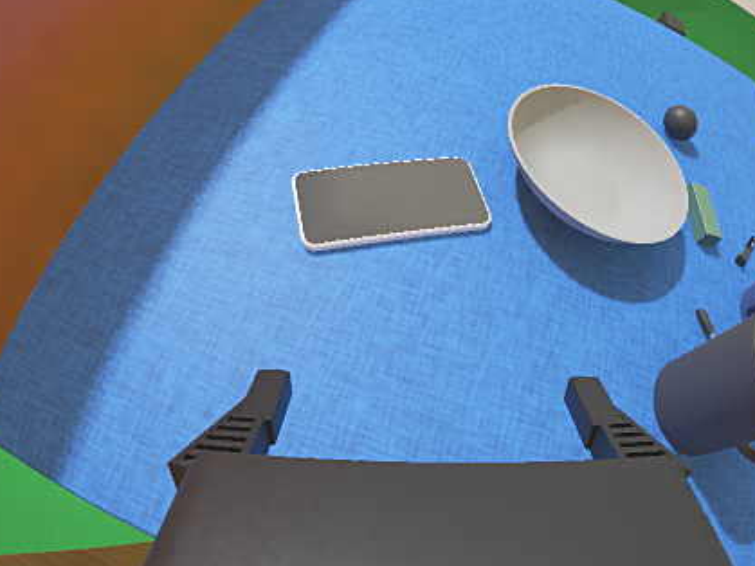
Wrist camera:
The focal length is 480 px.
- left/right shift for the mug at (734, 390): 8.0 inches right
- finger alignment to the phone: 0.8 inches left, then 0.1 inches up
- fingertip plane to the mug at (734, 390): 3.4 inches
